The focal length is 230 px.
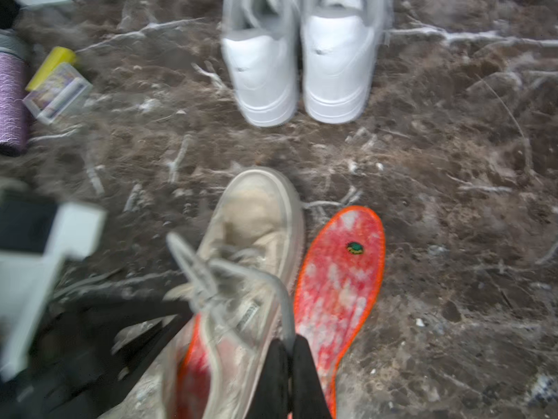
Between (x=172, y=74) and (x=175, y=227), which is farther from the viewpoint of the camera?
(x=172, y=74)

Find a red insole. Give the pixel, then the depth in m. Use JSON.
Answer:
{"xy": [194, 373], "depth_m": 0.199}

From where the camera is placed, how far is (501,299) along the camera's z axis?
0.211 metres

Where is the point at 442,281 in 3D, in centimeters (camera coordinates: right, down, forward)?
(16.1, 6.7, 22.6)

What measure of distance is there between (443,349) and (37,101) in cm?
64.7

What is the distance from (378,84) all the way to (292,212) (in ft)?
0.673

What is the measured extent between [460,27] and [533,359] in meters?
0.361

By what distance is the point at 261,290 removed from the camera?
0.681 feet

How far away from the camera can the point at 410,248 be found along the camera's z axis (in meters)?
0.241

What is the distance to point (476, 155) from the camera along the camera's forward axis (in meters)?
0.255

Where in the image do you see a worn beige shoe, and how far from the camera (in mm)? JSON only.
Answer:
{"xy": [254, 225], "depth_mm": 235}

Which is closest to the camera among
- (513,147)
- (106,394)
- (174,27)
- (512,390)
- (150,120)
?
(106,394)

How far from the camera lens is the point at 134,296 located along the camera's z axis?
28.4 cm

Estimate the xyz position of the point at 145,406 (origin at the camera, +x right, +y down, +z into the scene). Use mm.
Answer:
(-139, 192, 243)

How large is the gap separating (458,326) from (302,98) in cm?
29.9

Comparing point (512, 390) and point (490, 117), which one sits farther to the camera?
point (490, 117)

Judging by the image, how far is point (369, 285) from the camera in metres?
0.226

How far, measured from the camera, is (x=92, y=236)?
14.8 cm

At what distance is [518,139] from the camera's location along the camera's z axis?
25.1 centimetres

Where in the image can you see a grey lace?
[281, 300]
